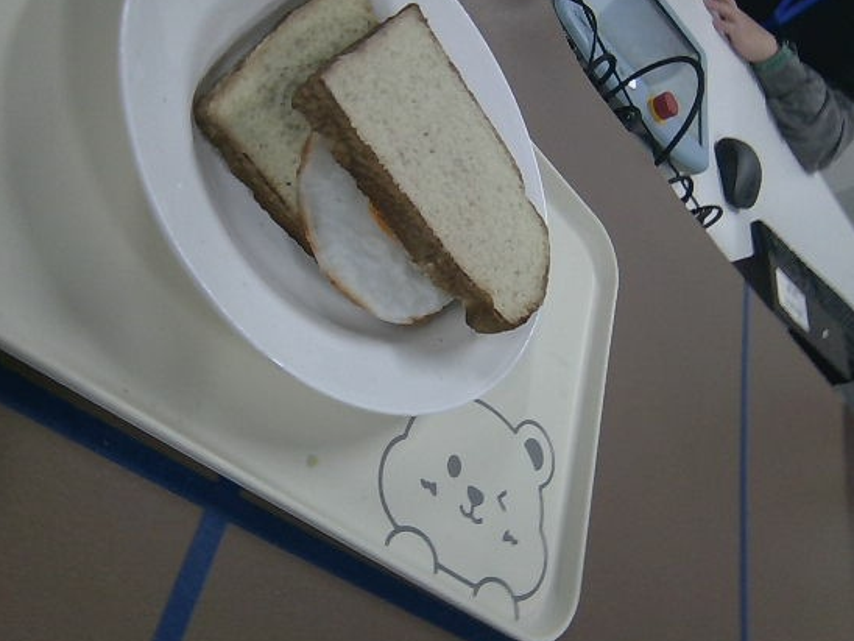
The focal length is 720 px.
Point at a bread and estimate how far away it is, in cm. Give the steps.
Position in the image: (398, 113)
Edges: (350, 48), (535, 309)
Size in the image = sqrt((535 - 350)**2 + (309 - 48)**2) = 320 px
Real size ~ 13.1 cm
Distance from the camera = focal length * real size / size in the image = 720 * 13.1 / 320 = 29.5 cm
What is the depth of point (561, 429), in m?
0.404
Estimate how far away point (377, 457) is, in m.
0.309
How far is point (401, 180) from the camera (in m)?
0.271
